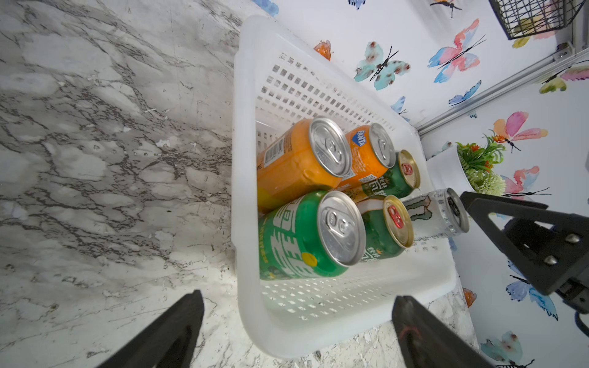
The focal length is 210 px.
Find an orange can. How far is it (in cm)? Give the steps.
Location: (369, 138)
Edges: (352, 130), (370, 181)
Size in pixels = √((370 − 352)² + (181 − 130)²) = 54 px
Real size ≈ 6.2 cm
Depth = focal length × real size / size in pixels = 210 × 6.2 / 54 = 24.1 cm
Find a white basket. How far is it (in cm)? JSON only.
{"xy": [299, 316], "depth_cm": 14.7}
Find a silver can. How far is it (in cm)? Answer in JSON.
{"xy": [436, 210], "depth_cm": 23.7}
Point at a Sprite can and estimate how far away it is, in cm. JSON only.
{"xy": [311, 234], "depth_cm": 14.1}
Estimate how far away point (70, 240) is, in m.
0.148
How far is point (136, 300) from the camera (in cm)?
16.1
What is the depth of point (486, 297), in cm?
59.1
